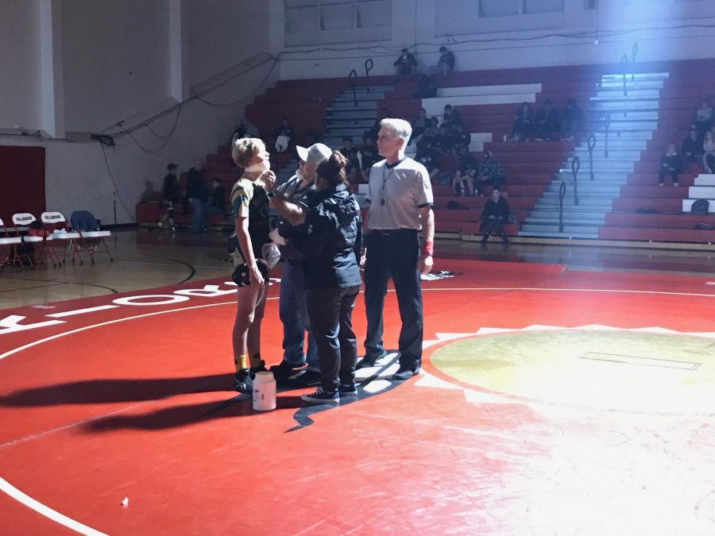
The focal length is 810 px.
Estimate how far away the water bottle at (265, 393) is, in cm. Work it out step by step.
Opposite edges: (263, 371), (263, 412)
Physical span ≈ 23.8 cm
Span in the image = 412 - 371 = 41 px
Distance from the camera = focal length * physical span / span in the image = 810 * 23.8 / 41 = 470.2 cm
